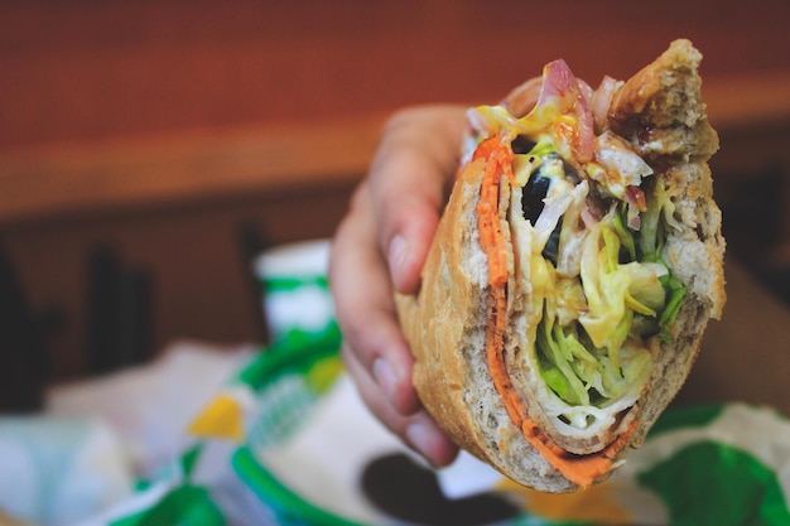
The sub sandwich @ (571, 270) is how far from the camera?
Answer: 0.254 m.
